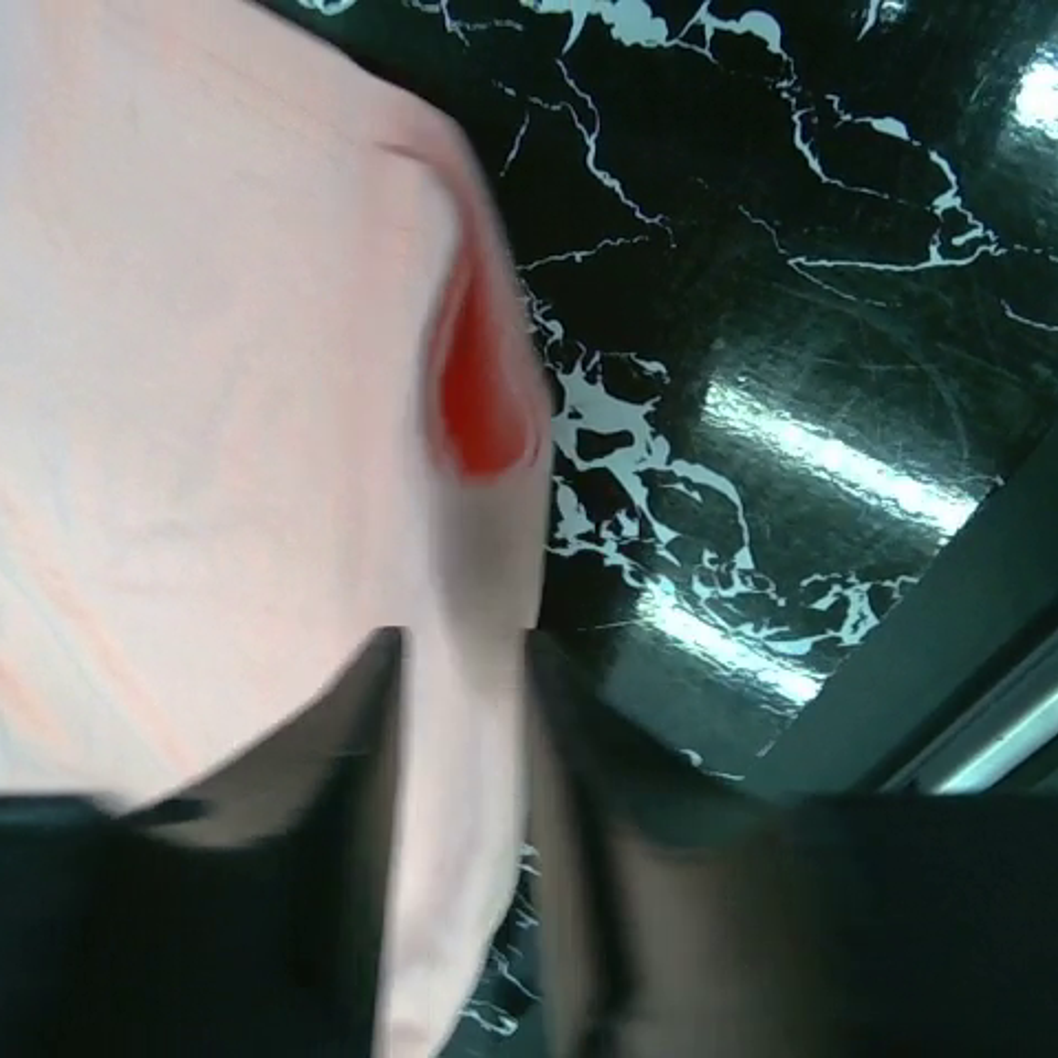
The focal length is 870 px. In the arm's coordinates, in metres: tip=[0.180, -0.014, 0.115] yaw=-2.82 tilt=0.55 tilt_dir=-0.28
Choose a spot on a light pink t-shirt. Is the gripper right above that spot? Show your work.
Light pink t-shirt: pixel (230, 408)
Where the gripper would land: (644, 417)
Error right in the picture ~ -0.140 m
Error up in the picture ~ -0.022 m
Picture right, in the arm's axes = (cos(yaw), sin(yaw)) = (cos(-2.82), sin(-2.82)) = (-0.949, -0.316)
Picture up, in the arm's axes = (-sin(yaw), cos(yaw)) = (0.316, -0.949)
Move = error right * picture right + error up * picture up = -0.140 * (-0.949, -0.316) + (-0.022) * (0.316, -0.949) = (0.126, 0.065) m
New position = tip + move = (0.180, -0.014) + (0.126, 0.065) = (0.306, 0.051) m
Distance to move = sqrt(0.126**2 + 0.065**2) = 0.142 m
Lined up (within 0.02 m)? 0.142 >= 0.02, so no
